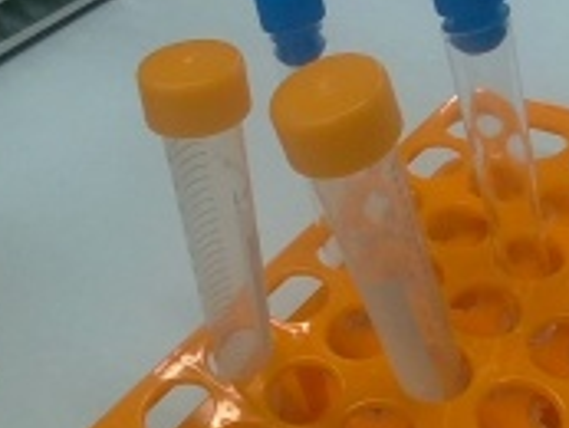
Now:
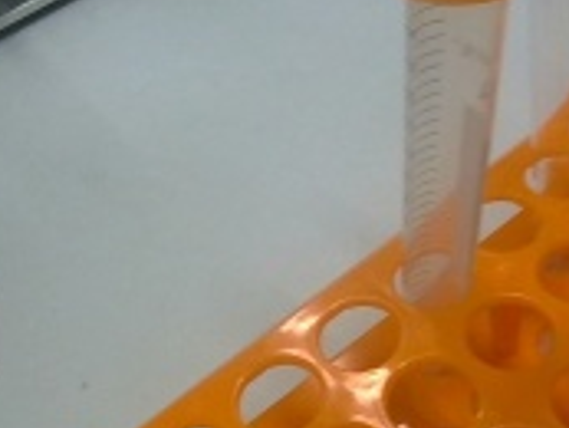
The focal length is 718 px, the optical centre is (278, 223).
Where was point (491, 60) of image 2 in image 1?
[243, 172]
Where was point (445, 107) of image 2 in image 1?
[213, 212]
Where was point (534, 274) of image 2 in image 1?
[322, 338]
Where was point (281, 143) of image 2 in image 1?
[127, 234]
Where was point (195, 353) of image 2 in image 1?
out of view
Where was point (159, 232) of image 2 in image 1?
[15, 333]
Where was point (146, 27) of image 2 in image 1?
out of view
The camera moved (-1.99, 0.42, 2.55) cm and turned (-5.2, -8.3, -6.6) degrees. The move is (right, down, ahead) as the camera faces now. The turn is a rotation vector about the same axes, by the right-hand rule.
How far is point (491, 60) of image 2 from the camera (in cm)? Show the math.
Match in image 1: (243, 172)
Lens distortion: small
Corrected for the turn = (243, 172) rotated by (5.2, 8.3, 6.6) degrees = (357, 108)
Shift in x = 357 − 491 = -134 px
Pixels from centre = 357 − 278 = 79 px
Depth = (focal length × move right − pixels from centre × move ahead) / shift = (718 × (-1.99) − 79 × 2.55) / (-134) = (-1428.82 − 201.45) / (-134) = -1630.27 / (-134) = 12.2 cm
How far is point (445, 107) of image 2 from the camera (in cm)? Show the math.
Match in image 1: (213, 212)
Lens distortion: small
Corrected for the turn = (213, 212) rotated by (5.2, 8.3, 6.6) degrees = (322, 145)
Shift in x = 322 − 445 = -123 px
Pixels from centre = 322 − 278 = 44 px
Depth = (focal length × move right − pixels from centre × move ahead) / shift = (718 × (-1.99) − 44 × 2.55) / (-123) = (-1428.82 − 112.2) / (-123) = -1541.02 / (-123) = 12.5 cm
